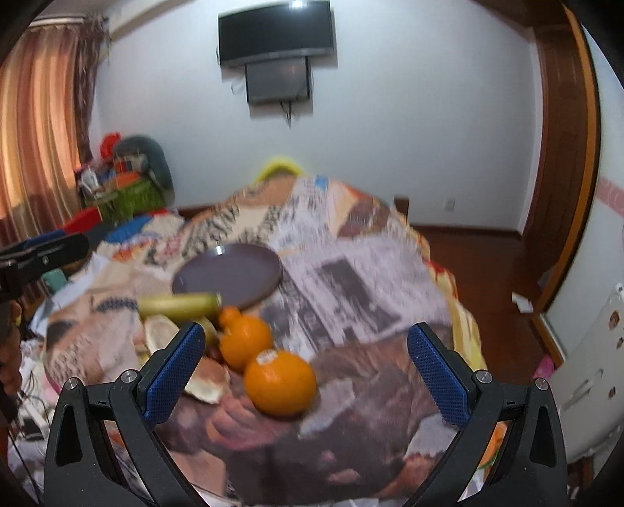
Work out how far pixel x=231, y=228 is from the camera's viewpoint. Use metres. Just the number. 0.599
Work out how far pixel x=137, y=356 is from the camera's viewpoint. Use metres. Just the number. 0.241
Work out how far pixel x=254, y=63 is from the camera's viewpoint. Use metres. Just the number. 1.100
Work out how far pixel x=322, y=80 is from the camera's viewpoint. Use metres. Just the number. 1.205
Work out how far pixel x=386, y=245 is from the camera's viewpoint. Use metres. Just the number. 0.486
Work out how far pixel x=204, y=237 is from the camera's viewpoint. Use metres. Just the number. 0.560
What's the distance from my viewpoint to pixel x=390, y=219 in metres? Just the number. 0.645
